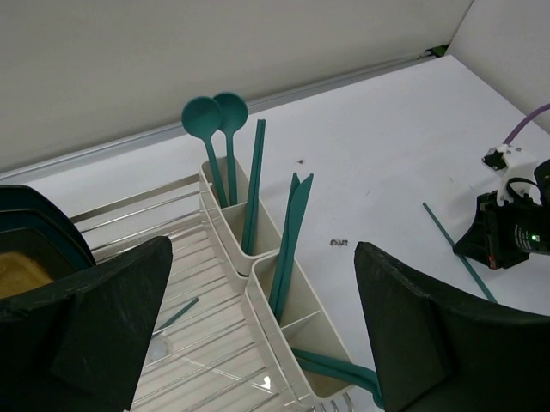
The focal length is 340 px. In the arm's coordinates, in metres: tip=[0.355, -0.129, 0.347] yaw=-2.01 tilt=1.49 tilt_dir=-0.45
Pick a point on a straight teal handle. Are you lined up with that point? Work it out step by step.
Straight teal handle: pixel (276, 278)
Spot straight below the gripper: (248, 370)
Error right in the picture ≈ 0.020 m
Error up in the picture ≈ 0.058 m
Picture right, in the arm's axes = (cos(yaw), sin(yaw)) = (cos(-2.01), sin(-2.01)) = (-0.425, -0.905)
Picture up, in the arm's axes = (-sin(yaw), cos(yaw)) = (0.905, -0.425)
Move = error right · picture right + error up · picture up = 0.020 · (-0.425, -0.905) + 0.058 · (0.905, -0.425) = (0.044, -0.043) m
New position = tip + move = (0.355, -0.129) + (0.044, -0.043) = (0.399, -0.172) m
Length of the move = √(0.044² + (-0.043)²) = 0.062 m
Lined up (within 0.02 m)? 0.062 ≥ 0.02, so no
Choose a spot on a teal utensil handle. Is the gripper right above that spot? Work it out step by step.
Teal utensil handle: pixel (212, 160)
Spot straight below the gripper: (248, 370)
Error right in the picture ≈ -0.051 m
Error up in the picture ≈ 0.176 m
Picture right, in the arm's axes = (cos(yaw), sin(yaw)) = (cos(-2.01), sin(-2.01)) = (-0.425, -0.905)
Picture up, in the arm's axes = (-sin(yaw), cos(yaw)) = (0.905, -0.425)
Move = error right · picture right + error up · picture up = -0.051 · (-0.425, -0.905) + 0.176 · (0.905, -0.425) = (0.181, -0.029) m
New position = tip + move = (0.355, -0.129) + (0.181, -0.029) = (0.536, -0.158) m
Length of the move = √(0.181² + (-0.029)²) = 0.183 m
Lined up (within 0.02 m)? 0.183 ≥ 0.02, so no
